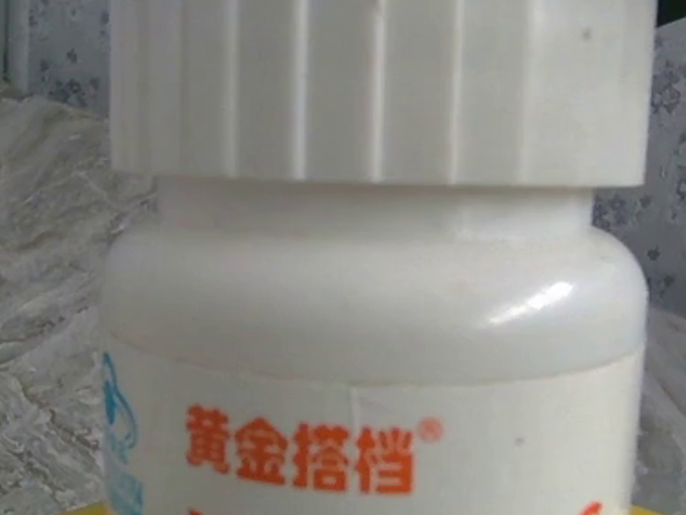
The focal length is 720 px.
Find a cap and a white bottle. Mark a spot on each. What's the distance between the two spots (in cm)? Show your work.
Cap: pixel (355, 39), depth ≈ 3.9 cm
White bottle: pixel (375, 319), depth ≈ 4.1 cm
Offset in the image plane ≈ 1.6 cm
Depth offset = 4.1 - 3.9 = 0.2 cm
Total distance = √(offset in the image plane² + depth offset²) = √(1.6² + 0.2²) = 1.6 cm
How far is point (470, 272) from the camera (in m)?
0.043
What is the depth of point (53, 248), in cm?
45.8
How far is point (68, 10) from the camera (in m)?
0.656
